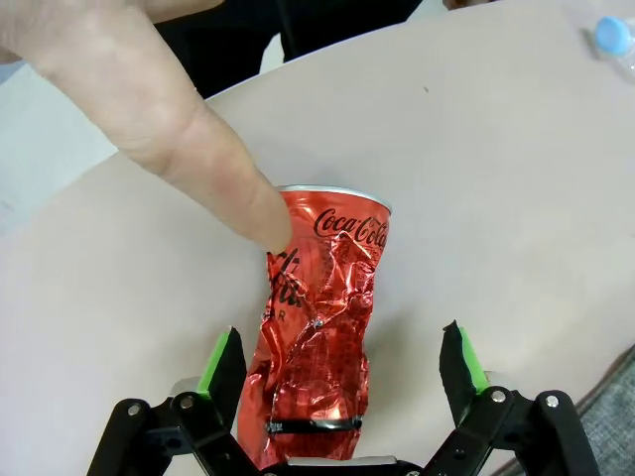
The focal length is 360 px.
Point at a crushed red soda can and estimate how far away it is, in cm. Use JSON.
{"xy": [305, 391], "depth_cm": 12.8}
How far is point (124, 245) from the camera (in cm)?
16.7
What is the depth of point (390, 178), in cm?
18.2
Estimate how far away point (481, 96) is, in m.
0.190
